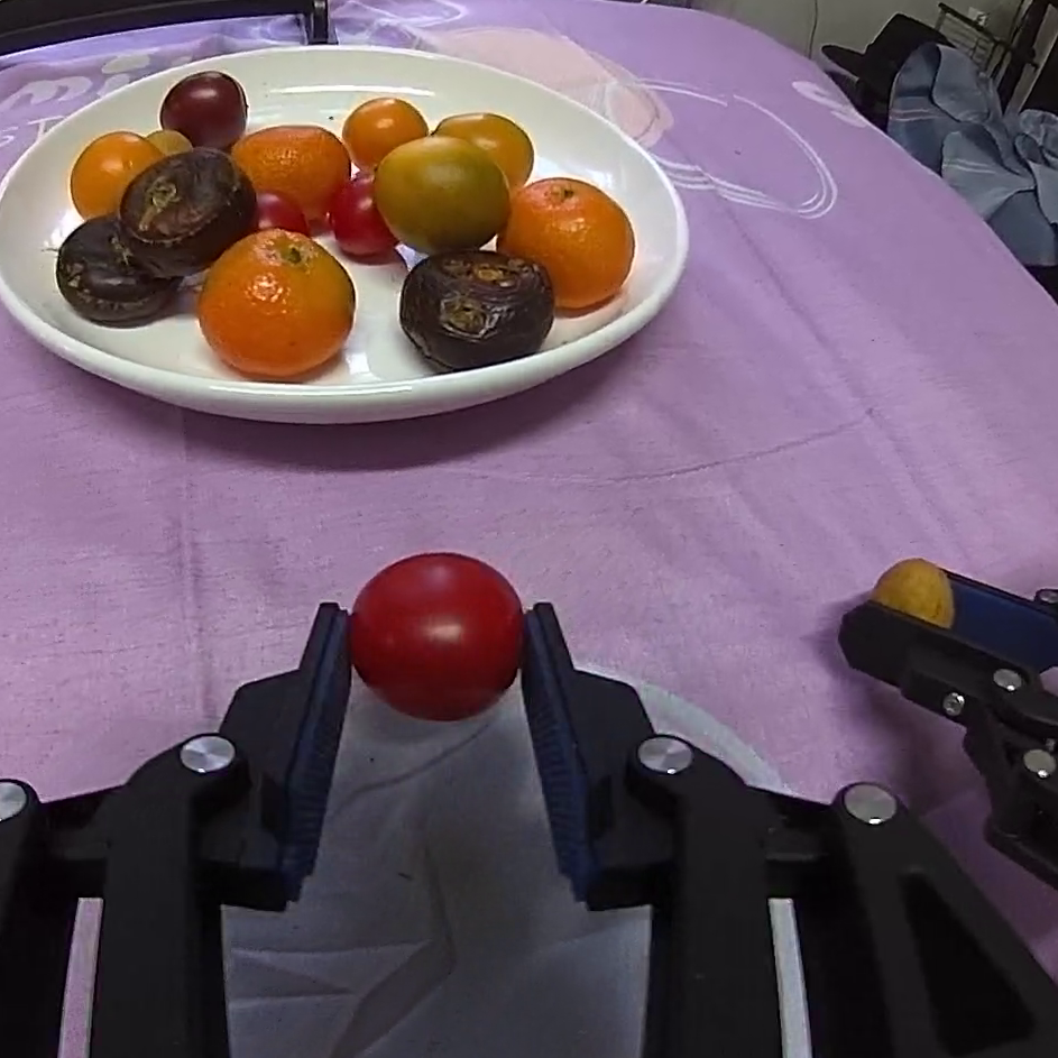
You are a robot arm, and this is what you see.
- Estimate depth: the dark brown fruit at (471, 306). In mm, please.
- approx. 183 millimetres
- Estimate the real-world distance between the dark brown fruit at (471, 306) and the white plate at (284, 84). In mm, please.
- approx. 205 millimetres
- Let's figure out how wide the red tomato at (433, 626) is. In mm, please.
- approx. 29 millimetres
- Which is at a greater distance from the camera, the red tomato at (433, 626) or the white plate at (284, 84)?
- the white plate
